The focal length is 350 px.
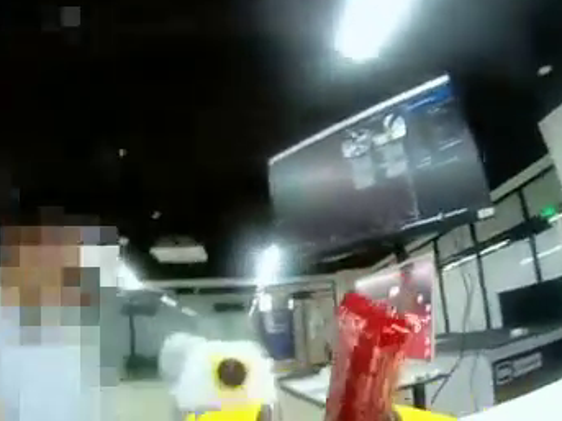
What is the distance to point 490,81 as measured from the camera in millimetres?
2148

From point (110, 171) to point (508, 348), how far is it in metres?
3.730

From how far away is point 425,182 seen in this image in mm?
701

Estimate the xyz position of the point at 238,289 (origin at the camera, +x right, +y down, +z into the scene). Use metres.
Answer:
(-0.648, 1.158, 5.056)

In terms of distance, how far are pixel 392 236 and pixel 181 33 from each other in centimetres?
182.9

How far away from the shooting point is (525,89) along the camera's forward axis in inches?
84.43

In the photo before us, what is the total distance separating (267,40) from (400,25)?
0.813 meters

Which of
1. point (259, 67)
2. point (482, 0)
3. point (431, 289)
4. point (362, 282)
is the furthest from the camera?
point (259, 67)

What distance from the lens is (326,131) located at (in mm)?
934

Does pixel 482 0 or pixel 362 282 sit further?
pixel 482 0

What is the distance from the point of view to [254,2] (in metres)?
1.699

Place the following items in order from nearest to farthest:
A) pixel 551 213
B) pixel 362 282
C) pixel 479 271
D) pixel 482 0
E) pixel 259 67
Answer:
pixel 362 282 → pixel 482 0 → pixel 259 67 → pixel 551 213 → pixel 479 271

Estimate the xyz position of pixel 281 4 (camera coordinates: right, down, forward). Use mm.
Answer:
(-38, -1171, 1716)

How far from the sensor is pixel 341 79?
7.514ft

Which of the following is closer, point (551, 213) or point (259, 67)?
point (259, 67)

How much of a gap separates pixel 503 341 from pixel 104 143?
3.571 meters

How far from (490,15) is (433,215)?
1.816 m

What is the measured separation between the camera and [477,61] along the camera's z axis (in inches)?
78.31

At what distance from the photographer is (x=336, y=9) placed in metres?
1.740

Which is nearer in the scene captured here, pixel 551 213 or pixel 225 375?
pixel 225 375

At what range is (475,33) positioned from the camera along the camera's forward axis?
176.8cm

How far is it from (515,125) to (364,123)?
2.650 metres

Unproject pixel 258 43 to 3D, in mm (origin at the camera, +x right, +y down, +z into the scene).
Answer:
(-169, -1046, 1993)
